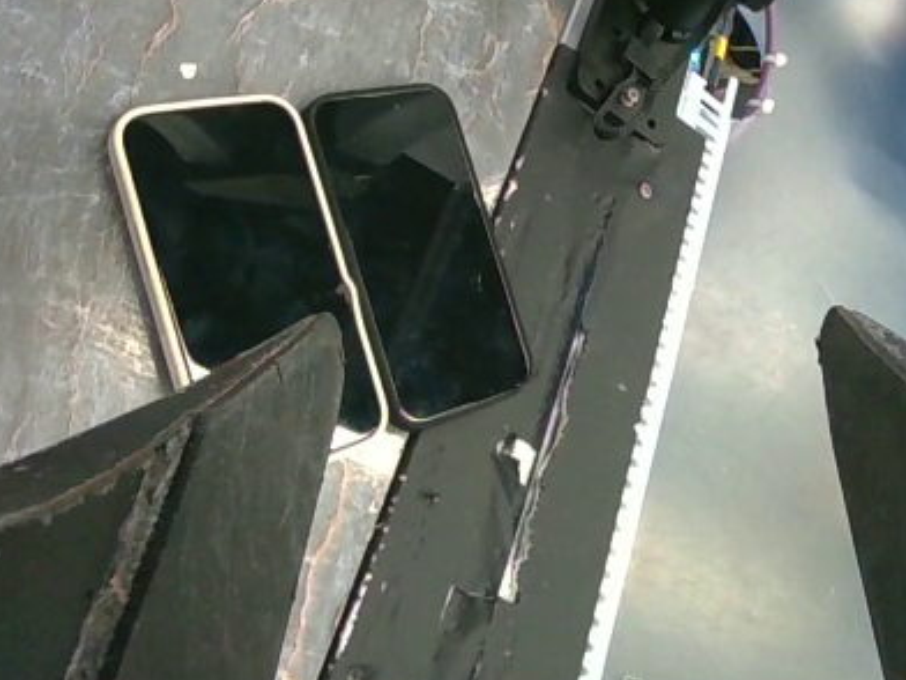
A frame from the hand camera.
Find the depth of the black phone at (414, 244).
15.7 inches.
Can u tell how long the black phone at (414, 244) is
5.8 inches.
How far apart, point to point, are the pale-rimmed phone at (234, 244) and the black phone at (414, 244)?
3.1 inches.
